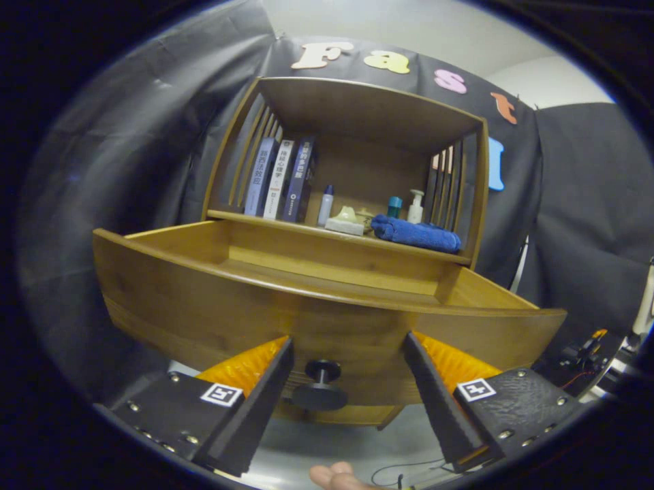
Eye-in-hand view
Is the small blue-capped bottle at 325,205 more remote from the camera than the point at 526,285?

No

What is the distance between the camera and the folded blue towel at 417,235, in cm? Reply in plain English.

Looks like 41.6 centimeters.

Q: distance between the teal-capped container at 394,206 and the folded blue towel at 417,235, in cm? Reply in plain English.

Close to 24.4 centimeters.

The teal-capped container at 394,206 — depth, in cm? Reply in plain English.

Looks like 63.2 centimeters.

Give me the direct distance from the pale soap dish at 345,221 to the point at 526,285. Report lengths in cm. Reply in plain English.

My estimate is 122.2 centimeters.

